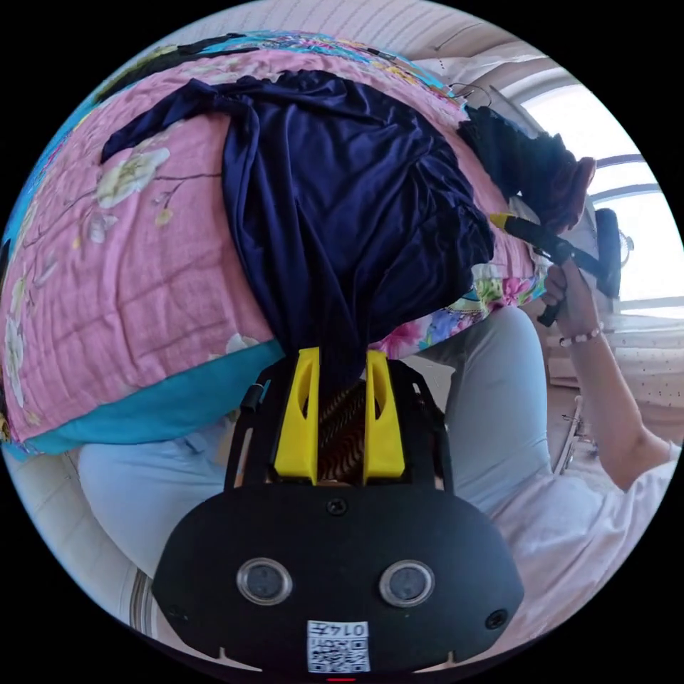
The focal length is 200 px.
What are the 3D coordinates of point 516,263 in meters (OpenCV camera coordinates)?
(0.421, -0.207, 0.355)

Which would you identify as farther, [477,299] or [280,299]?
[477,299]

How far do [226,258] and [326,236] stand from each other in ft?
0.302

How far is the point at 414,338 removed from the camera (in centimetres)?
28.5

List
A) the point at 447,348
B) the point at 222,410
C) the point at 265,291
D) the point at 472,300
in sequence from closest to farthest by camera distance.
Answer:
the point at 265,291 → the point at 222,410 → the point at 472,300 → the point at 447,348

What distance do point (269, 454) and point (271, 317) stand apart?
4.98 inches

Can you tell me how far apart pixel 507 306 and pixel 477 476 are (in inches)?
15.04

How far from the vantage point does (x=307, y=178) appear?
158 mm

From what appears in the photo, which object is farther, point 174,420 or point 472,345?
point 472,345

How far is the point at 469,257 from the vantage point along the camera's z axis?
24.4 centimetres

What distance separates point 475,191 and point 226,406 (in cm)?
58.1

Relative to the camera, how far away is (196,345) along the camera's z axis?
0.148 meters

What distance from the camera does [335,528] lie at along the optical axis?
1.56 inches

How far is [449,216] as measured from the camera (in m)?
0.224

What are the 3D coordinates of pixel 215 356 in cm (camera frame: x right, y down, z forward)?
(-11.8, 0.7, 16.0)

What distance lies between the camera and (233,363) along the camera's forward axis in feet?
0.560

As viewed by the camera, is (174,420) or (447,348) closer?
(174,420)

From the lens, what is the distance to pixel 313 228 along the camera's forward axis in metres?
0.164

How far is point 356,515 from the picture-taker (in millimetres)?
43

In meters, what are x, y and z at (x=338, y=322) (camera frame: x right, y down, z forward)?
(-0.007, -0.024, 0.180)

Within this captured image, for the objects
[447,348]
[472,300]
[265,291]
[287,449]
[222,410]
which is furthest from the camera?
[447,348]

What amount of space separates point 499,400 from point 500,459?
8.8cm

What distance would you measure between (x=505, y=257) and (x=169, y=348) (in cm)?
57.3
